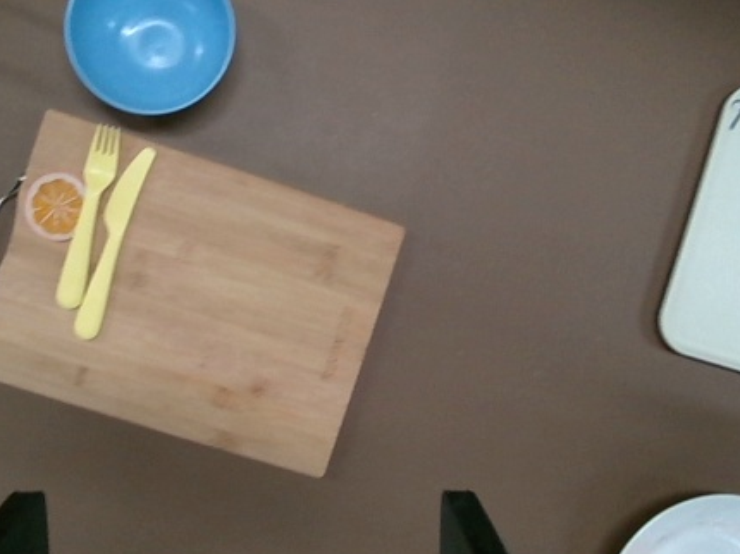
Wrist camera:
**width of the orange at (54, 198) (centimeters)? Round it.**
5 centimeters

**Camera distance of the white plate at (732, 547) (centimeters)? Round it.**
64 centimeters

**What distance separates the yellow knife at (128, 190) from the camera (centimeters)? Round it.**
57 centimeters

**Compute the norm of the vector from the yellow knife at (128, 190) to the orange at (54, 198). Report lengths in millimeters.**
63 millimeters

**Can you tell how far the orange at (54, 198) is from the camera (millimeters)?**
571 millimeters

